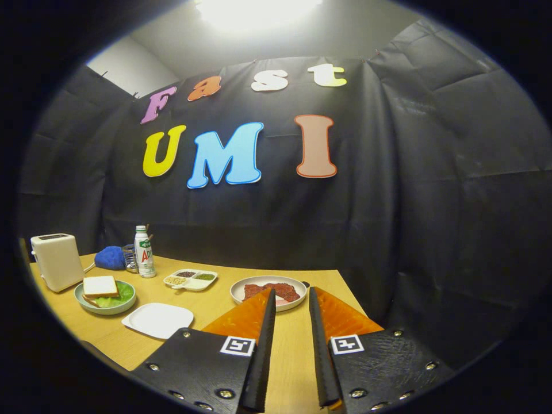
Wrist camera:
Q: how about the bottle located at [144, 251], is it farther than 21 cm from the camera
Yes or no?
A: Yes
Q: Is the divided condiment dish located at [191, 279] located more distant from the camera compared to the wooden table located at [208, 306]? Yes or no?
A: Yes
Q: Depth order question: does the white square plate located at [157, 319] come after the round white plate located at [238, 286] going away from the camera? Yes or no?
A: No
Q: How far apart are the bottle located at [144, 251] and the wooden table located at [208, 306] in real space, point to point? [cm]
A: ~32.9 cm
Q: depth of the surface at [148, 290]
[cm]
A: ~41.6 cm
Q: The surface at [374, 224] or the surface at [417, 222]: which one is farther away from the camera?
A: The surface at [374, 224]
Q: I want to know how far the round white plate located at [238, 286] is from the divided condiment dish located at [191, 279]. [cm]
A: ~17.6 cm
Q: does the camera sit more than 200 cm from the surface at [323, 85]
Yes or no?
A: No
